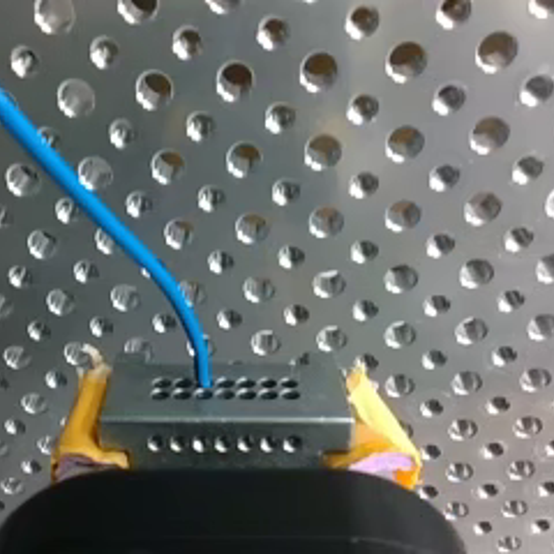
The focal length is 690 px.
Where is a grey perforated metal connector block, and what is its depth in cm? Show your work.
Location: (271, 418)
Edges: (102, 413), (349, 413)
Size in the image = 349 - 102 = 247 px
True size ≈ 4.0 cm
Distance = focal length · true size / size in the image = 690 · 4.0 / 247 = 11.2 cm
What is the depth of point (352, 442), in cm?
11.3
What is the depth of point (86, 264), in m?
0.206
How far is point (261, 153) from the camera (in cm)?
17.8
